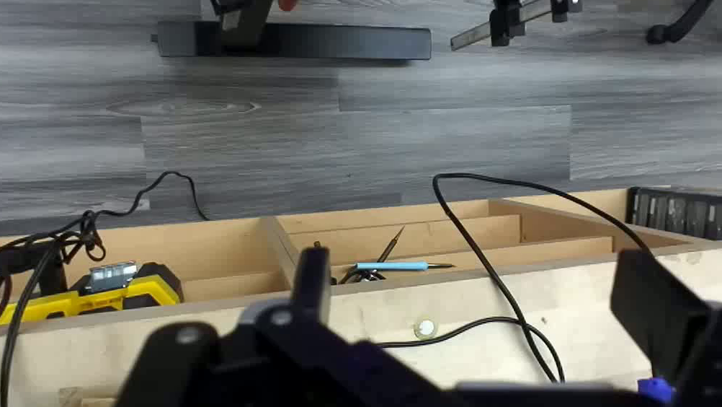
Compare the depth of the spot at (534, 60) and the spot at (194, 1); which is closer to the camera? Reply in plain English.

The spot at (194, 1), I think.

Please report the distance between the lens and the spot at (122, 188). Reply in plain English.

1.38 meters, roughly.

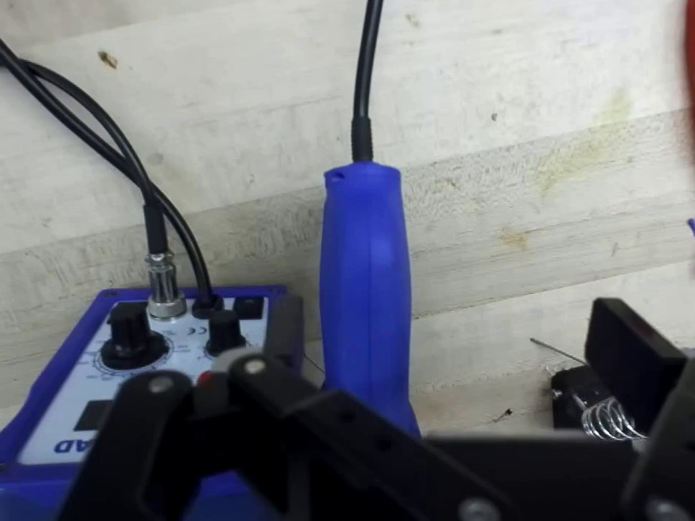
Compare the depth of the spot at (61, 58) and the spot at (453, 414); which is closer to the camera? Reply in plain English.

The spot at (61, 58), I think.

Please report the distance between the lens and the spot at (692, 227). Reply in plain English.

0.31 meters, roughly.

